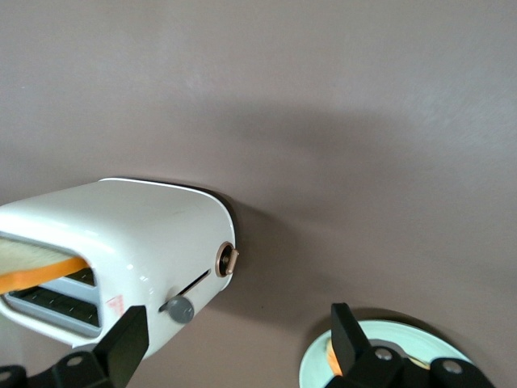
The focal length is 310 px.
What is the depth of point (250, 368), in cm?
42.8
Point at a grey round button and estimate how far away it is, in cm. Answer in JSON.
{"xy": [180, 309], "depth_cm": 25.6}
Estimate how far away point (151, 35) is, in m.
0.375
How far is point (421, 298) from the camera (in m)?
0.324
